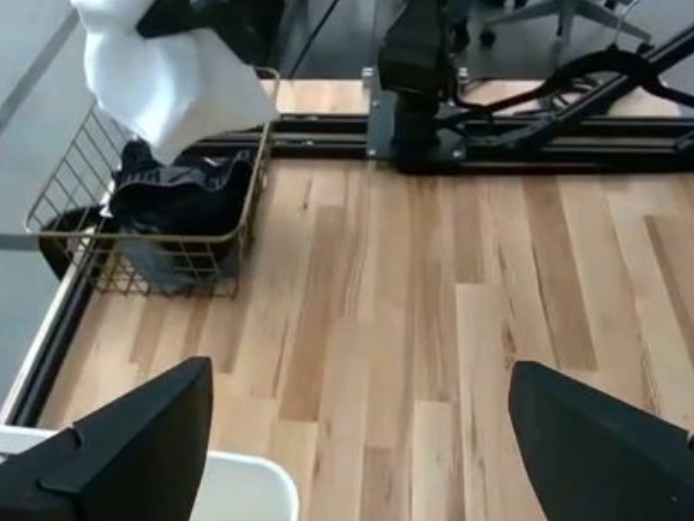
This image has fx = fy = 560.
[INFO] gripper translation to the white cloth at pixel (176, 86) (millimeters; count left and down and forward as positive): [119, -63, 364]
